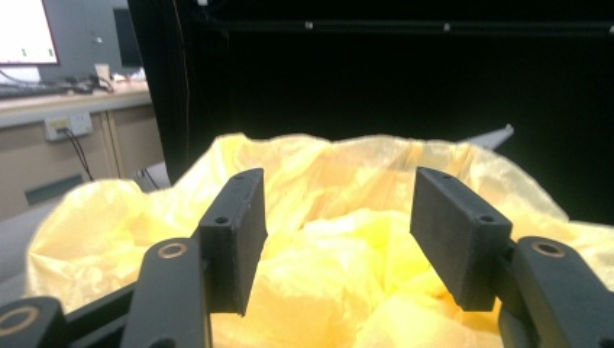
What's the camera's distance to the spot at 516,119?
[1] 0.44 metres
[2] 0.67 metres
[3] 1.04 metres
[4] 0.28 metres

3

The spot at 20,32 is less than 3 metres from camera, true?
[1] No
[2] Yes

2

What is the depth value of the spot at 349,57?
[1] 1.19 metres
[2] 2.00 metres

1

